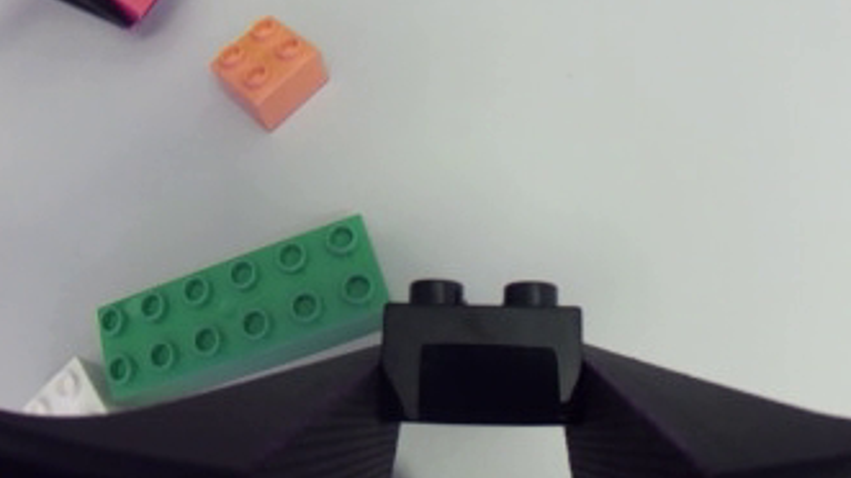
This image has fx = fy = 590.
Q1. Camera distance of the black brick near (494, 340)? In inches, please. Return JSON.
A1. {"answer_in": 3.8}

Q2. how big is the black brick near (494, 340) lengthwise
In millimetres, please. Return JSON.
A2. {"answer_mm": 34}

